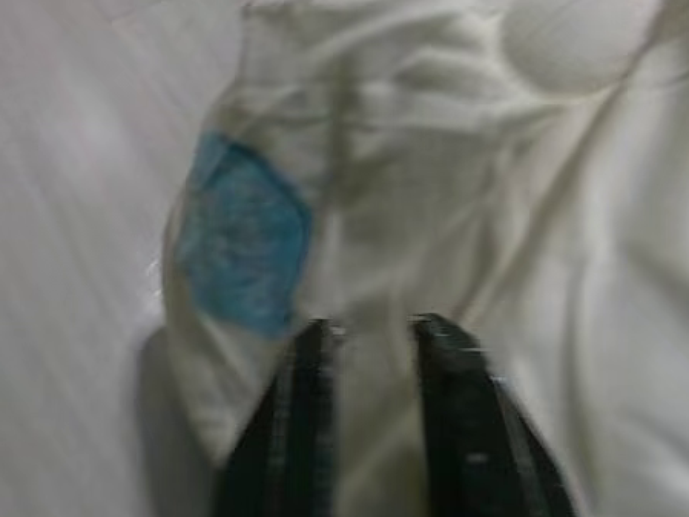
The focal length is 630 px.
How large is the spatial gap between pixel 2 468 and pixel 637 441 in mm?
453

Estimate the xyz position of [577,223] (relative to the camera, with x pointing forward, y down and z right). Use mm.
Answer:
(128, -7, 47)

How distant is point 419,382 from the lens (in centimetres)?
9.8

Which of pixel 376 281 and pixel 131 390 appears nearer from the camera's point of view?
pixel 376 281

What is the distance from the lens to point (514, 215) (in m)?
0.139

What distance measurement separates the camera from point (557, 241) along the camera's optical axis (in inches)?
4.96

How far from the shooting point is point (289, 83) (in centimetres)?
17.9

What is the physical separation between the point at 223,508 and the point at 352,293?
0.250 feet

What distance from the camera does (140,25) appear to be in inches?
22.67

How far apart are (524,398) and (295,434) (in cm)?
4.8

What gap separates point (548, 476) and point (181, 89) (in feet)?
1.790

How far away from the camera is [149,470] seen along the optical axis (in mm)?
449

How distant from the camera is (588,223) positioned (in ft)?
0.415

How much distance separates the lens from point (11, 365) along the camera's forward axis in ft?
1.490

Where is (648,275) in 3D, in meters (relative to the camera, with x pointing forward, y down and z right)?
(0.115, 0.003, 0.056)

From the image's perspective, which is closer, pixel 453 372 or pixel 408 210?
pixel 453 372

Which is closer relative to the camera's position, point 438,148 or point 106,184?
point 438,148

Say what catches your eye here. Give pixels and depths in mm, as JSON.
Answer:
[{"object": "quilt", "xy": [456, 138], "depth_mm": 150}]
